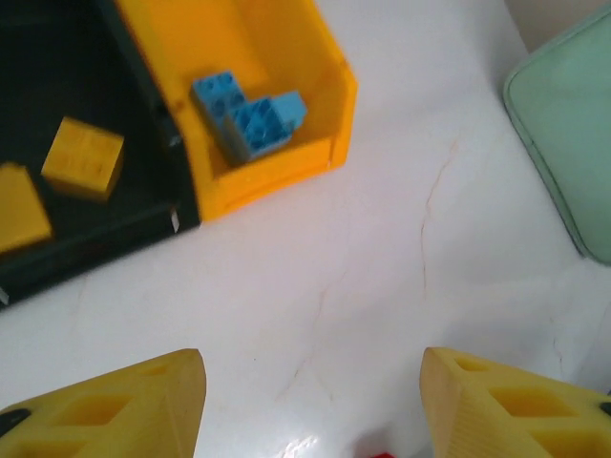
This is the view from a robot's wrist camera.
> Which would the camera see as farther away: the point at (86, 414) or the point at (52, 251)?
point at (52, 251)
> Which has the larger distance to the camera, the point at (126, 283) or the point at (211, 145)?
point at (211, 145)
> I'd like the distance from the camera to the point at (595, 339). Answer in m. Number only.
0.428
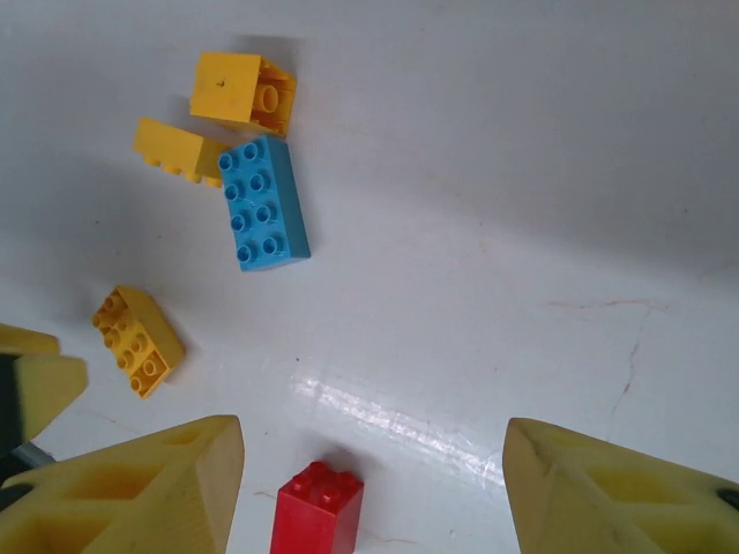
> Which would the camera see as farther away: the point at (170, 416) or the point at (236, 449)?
point at (170, 416)
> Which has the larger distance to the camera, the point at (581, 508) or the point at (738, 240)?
point at (738, 240)
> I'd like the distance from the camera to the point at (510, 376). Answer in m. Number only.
0.199
